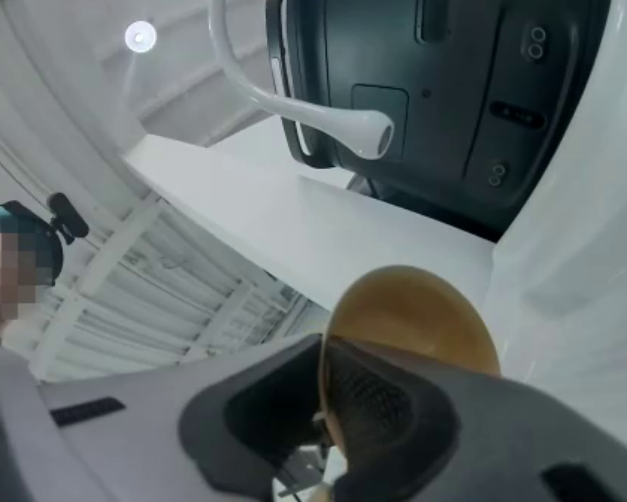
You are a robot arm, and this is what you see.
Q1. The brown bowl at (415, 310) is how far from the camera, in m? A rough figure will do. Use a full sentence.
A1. The range from the camera to the brown bowl at (415, 310) is 0.14 meters.

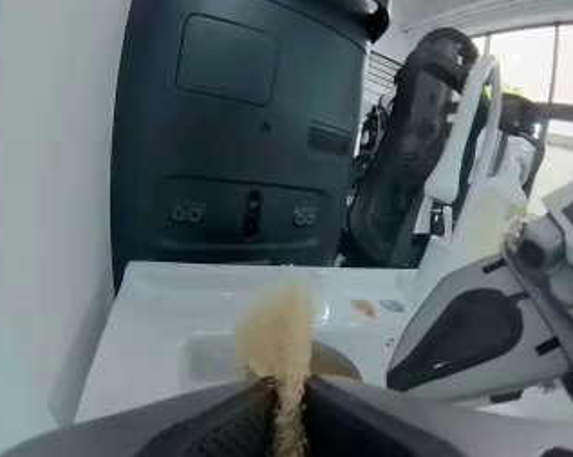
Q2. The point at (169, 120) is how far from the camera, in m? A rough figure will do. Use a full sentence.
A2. The range from the camera to the point at (169, 120) is 0.38 meters.

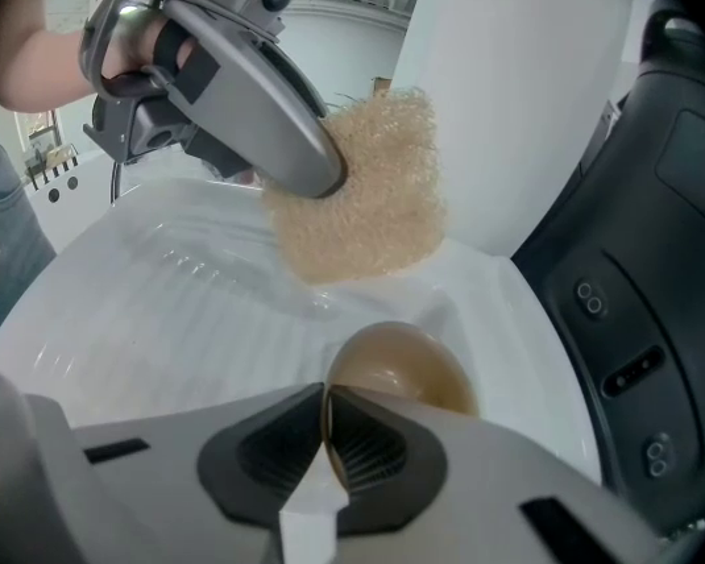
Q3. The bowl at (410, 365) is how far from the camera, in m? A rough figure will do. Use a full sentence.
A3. The range from the camera to the bowl at (410, 365) is 0.14 meters.

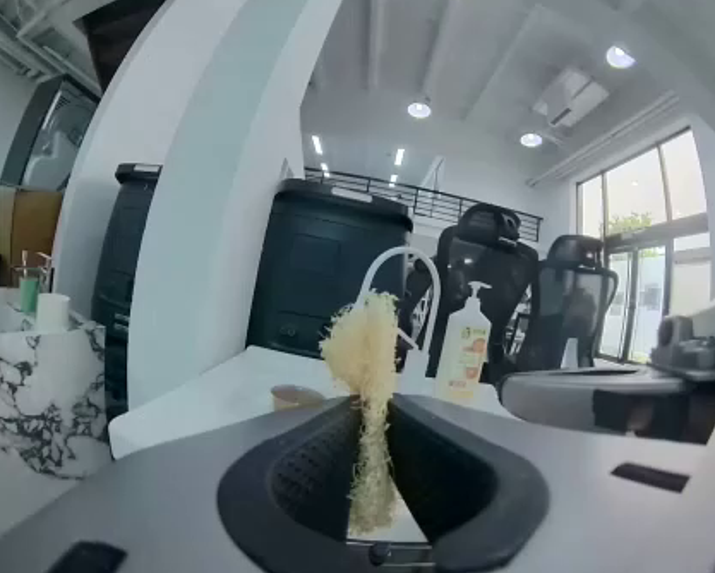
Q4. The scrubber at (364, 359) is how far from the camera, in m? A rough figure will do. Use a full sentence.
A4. The range from the camera to the scrubber at (364, 359) is 0.10 meters.

